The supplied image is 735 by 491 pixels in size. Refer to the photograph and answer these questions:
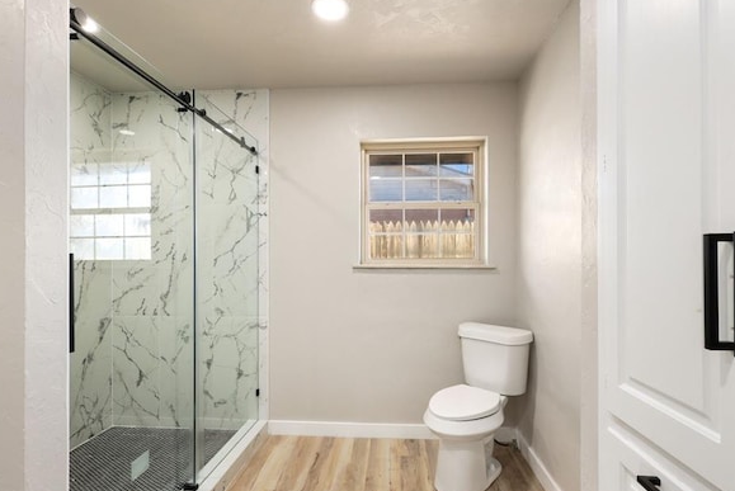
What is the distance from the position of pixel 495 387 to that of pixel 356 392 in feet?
3.14

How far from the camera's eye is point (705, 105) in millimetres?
672

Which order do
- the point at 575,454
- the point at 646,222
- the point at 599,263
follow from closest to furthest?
the point at 646,222 < the point at 599,263 < the point at 575,454

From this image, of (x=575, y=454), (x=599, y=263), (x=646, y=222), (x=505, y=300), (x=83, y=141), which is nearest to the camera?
(x=646, y=222)

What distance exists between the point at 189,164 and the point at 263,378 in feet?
5.09

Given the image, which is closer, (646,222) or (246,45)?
(646,222)

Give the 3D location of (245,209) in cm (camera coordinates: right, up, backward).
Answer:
(-84, 24, -284)

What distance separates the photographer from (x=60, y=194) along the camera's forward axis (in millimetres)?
935

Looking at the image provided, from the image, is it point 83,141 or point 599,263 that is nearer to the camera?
point 599,263

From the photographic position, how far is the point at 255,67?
263cm

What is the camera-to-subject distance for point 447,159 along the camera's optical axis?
9.91 ft

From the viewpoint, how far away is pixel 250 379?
2.86m

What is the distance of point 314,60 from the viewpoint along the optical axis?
2.53 meters

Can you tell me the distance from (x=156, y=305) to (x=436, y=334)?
1746 millimetres

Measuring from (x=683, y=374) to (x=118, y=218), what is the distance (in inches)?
100

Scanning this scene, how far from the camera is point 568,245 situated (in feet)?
6.36

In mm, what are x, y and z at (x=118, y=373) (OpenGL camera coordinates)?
(-1425, -736, -2356)

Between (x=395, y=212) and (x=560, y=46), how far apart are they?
1443 mm

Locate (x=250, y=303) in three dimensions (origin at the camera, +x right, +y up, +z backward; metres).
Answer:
(-0.81, -0.41, -2.86)

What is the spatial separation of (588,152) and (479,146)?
191 cm

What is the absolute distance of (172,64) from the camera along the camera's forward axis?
2.60 m

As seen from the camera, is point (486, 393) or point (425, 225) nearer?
point (486, 393)

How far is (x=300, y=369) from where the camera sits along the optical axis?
2.90m
